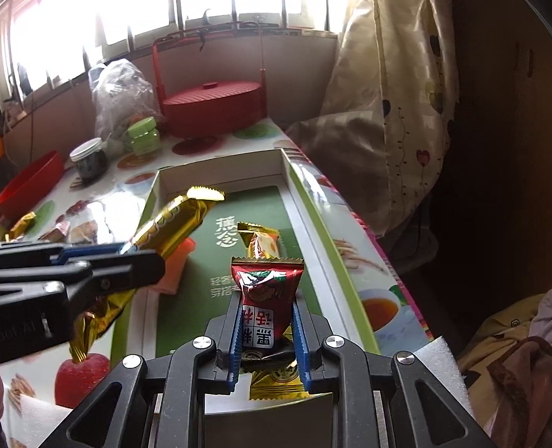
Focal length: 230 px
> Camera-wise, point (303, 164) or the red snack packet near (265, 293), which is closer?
the red snack packet near (265, 293)
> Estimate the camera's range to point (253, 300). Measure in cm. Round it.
around 11 centimeters
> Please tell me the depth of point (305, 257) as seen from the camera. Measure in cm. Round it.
around 19 centimeters
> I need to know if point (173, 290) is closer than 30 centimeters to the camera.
yep
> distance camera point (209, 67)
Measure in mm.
around 493 millimeters
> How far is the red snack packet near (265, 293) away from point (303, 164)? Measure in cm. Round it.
around 24 centimeters
